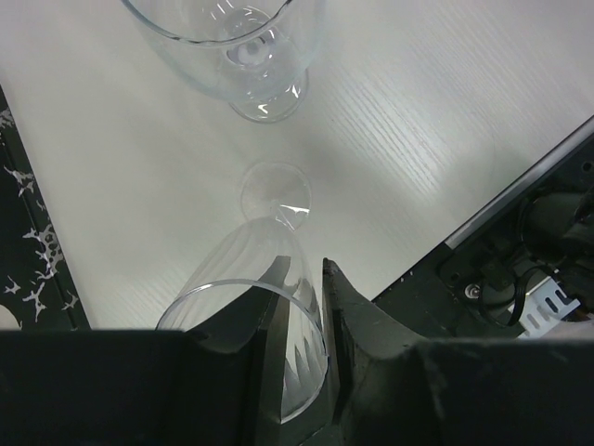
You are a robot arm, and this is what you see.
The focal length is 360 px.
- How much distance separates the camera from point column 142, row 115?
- 295 mm
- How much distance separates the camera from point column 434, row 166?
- 305 mm
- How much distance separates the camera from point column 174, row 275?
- 319 mm
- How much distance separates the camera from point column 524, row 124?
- 299 mm
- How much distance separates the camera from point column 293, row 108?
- 295 mm
